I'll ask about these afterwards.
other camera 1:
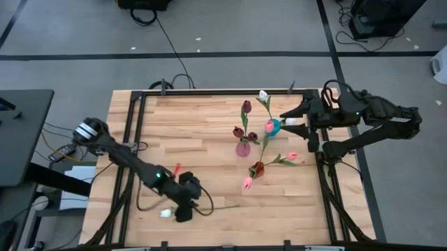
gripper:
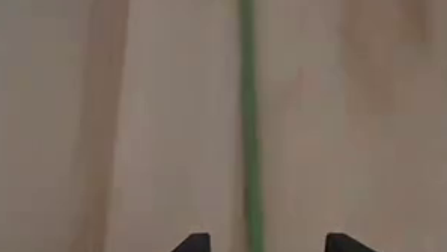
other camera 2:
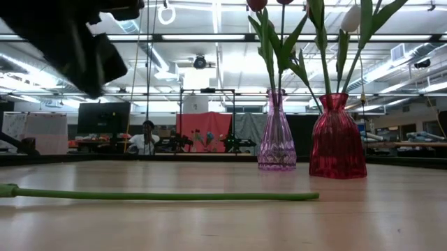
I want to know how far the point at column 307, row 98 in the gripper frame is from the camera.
215 mm
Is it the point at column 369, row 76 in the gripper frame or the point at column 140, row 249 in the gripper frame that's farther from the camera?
the point at column 369, row 76 in the gripper frame
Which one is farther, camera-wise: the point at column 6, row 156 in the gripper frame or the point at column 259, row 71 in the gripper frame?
the point at column 259, row 71 in the gripper frame
